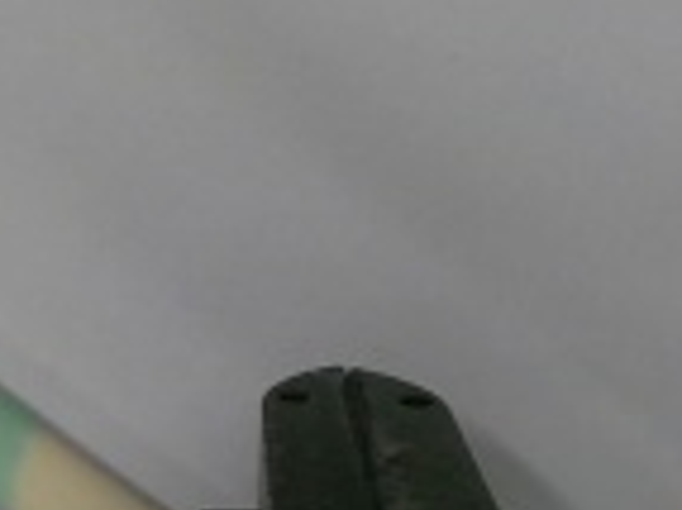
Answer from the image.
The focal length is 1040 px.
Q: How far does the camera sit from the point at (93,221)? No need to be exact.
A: Close to 5 inches.
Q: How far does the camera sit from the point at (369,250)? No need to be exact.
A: Close to 5 inches.
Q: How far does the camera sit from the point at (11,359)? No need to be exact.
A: Close to 5 inches.
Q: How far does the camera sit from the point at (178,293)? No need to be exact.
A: Close to 5 inches.
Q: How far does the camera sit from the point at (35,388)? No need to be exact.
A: Close to 5 inches.
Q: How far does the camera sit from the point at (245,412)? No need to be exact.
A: Close to 5 inches.
